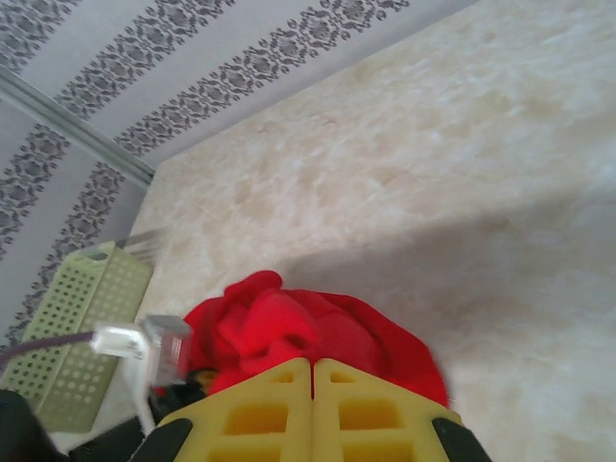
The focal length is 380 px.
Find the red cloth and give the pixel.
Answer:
(289, 327)

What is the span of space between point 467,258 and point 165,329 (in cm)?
25.4

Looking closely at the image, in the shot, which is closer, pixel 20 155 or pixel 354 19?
pixel 354 19

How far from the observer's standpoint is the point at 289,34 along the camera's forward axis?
0.58m

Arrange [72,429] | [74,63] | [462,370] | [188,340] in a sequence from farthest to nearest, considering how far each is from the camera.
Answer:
[74,63]
[72,429]
[462,370]
[188,340]

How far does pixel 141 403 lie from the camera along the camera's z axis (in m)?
0.25

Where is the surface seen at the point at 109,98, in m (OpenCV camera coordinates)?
(-0.399, -0.274, 0.752)

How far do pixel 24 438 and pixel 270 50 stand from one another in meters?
0.58

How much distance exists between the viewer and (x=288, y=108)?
2.143 feet

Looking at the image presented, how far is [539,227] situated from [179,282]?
495mm

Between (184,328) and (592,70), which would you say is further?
(592,70)

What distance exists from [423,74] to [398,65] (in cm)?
5.2

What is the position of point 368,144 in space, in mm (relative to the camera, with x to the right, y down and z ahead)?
(77, -116, 485)

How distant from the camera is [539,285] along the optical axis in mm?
289

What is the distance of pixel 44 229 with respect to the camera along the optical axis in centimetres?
74.5

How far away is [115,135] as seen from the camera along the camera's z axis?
845mm

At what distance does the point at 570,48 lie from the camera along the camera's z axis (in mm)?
372

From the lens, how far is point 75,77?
716mm
